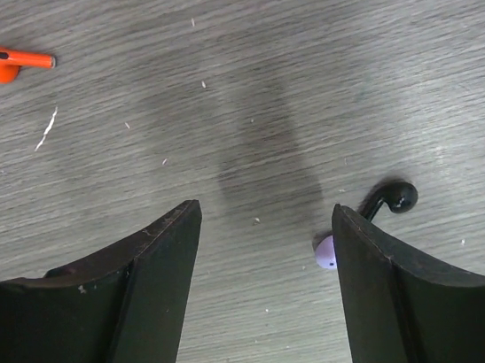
Question: Should the end effector go left or right so it's aligned with the earbud @ (4, 62)? Return JSON.
Answer: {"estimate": "left"}

Question: In the direction the gripper is pointing, how far off is the earbud @ (4, 62) (cm)? Return JSON.
Answer: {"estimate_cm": 5.3}

